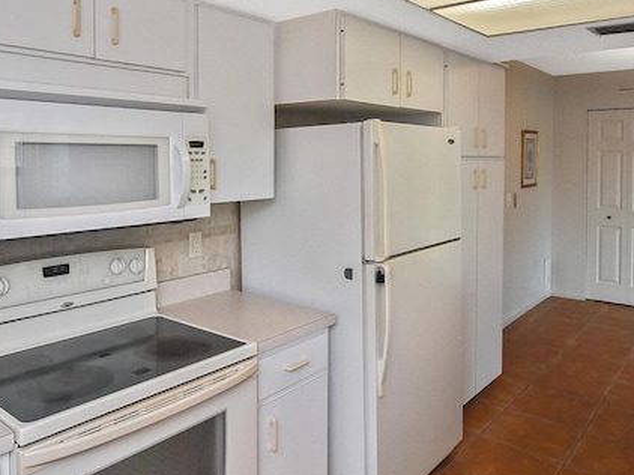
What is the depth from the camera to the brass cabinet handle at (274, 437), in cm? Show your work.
Edge pixels: (273, 416), (273, 452)
True size across the line of sight ≈ 12.9 cm
Apparent size = 452 - 416 = 36 px
Focal length ≈ 540 px
Depth = focal length · true size / apparent size = 540 · 12.9 / 36 = 193.5 cm
